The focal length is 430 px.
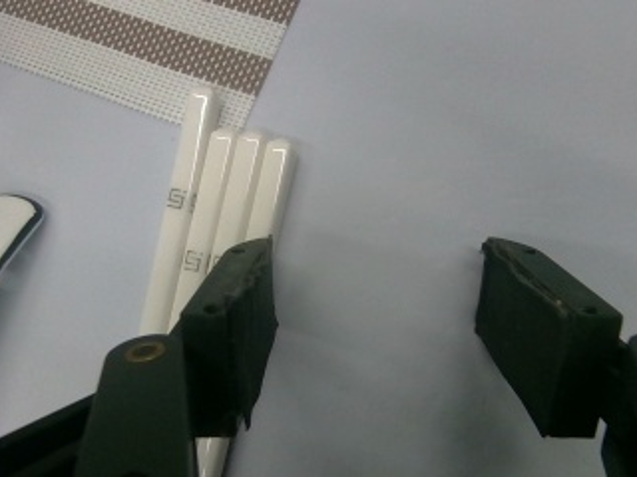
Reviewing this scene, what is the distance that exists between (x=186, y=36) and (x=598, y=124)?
116 millimetres

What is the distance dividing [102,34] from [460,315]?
0.13m

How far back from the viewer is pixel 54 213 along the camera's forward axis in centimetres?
12.4

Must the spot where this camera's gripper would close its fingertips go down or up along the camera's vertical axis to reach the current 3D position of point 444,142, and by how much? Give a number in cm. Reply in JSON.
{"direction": "up", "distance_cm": 3.4}

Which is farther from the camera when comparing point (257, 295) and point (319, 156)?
point (319, 156)

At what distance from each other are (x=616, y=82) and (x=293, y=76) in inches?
3.36

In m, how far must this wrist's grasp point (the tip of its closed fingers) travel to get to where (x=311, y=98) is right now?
0.05

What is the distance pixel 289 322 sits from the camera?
11.1 cm

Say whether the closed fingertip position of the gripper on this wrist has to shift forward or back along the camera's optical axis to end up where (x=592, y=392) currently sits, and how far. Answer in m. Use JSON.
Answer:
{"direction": "back", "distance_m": 0.045}

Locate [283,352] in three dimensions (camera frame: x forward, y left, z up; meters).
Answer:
(0.110, 0.009, -0.029)

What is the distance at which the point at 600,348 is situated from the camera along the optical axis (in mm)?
64

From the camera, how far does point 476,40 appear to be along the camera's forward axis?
11.5 cm

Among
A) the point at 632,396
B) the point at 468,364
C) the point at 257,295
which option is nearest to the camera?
the point at 632,396

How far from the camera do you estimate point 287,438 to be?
0.11 meters

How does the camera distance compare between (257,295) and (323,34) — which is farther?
(323,34)

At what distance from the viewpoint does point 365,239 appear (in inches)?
4.38

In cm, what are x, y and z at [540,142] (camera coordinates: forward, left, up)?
(10.9, -5.7, 2.5)

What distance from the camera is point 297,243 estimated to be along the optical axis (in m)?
0.11

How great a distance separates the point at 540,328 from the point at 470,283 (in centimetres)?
3.6

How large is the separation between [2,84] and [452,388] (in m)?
0.15

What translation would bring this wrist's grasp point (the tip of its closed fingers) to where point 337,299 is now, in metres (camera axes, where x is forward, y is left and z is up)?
(-0.002, 0.009, -0.007)

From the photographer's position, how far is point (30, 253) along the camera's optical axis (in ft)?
0.40

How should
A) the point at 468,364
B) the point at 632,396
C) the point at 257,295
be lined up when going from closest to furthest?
the point at 632,396 < the point at 257,295 < the point at 468,364

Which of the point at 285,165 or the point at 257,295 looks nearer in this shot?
the point at 257,295

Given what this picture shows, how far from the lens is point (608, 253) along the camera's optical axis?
103 mm

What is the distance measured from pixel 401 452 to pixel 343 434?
14 millimetres

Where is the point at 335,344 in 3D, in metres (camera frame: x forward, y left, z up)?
(0.109, -0.004, -0.027)
